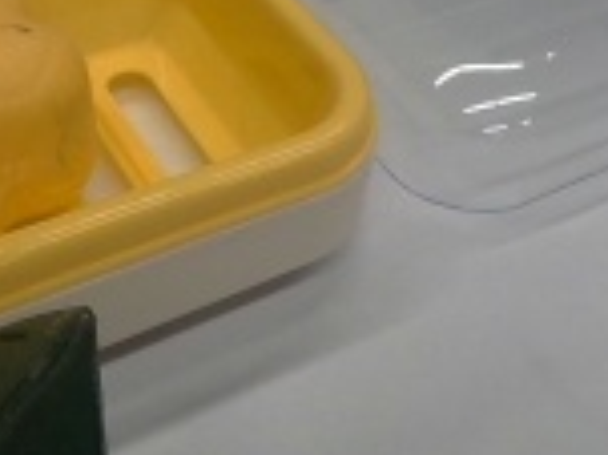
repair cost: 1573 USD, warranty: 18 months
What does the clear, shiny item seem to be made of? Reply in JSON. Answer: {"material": "clear plastic"}
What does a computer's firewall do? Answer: Filters network traffic
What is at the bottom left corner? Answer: It is a dark, nearly black object with an angled top, only partly in view.
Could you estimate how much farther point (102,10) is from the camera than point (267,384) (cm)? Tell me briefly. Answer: Close to 4.6 cm.
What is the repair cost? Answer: The repair cost is 1573 USD.
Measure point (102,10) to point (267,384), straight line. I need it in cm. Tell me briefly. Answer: About 9.8 cm apart.
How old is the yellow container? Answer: Can't tell from the photo.
